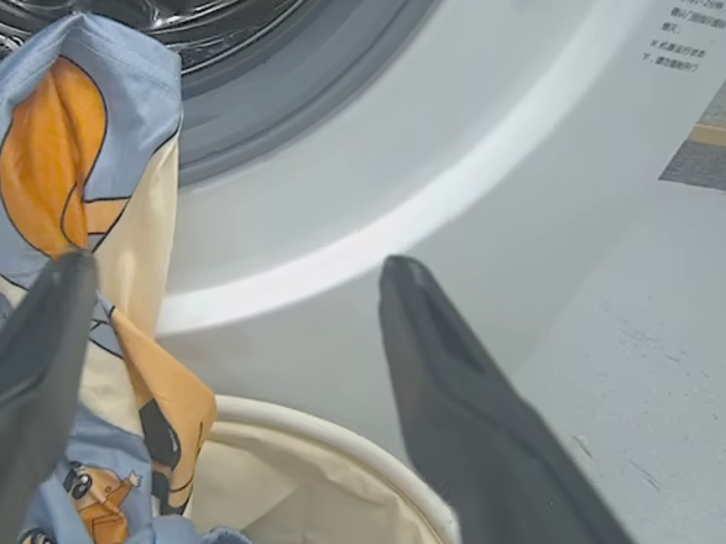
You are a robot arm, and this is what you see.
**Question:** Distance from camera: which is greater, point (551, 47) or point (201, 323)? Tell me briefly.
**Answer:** Point (201, 323) sits farther back.

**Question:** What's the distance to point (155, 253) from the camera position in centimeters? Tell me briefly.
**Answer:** About 32.6 centimetres.

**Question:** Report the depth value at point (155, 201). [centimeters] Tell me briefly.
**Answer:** Around 31.3 centimetres.

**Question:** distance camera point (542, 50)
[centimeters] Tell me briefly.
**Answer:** 30.9 centimetres from the camera.

